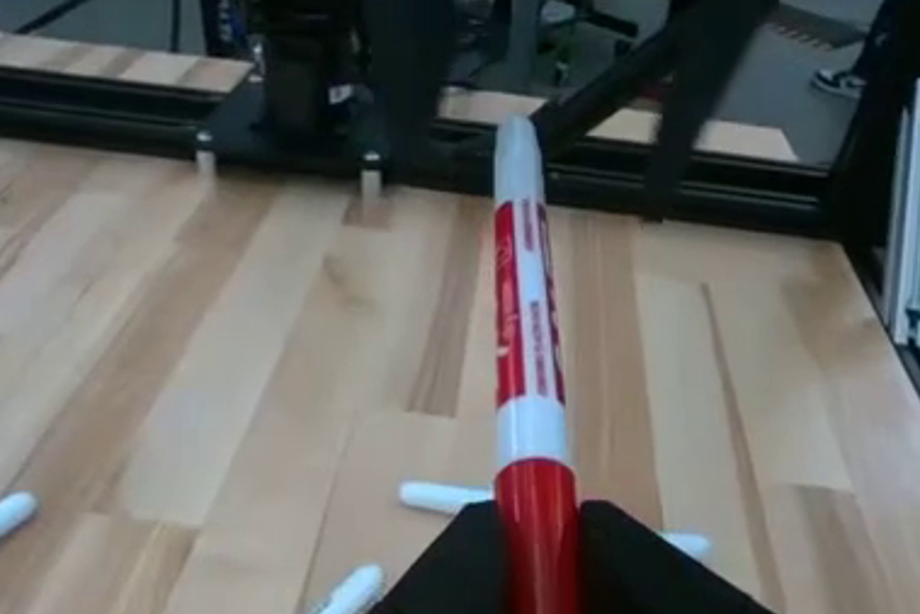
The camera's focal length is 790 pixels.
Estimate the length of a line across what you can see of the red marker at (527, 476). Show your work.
Physical size ≈ 1.0 cm
Opposite edges: (495, 479), (570, 474)
Size in the image = √((570 - 495)² + (479 - 474)²) = 75 px
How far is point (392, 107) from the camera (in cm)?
14.4
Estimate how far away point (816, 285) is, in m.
0.473
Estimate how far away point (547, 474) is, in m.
0.105
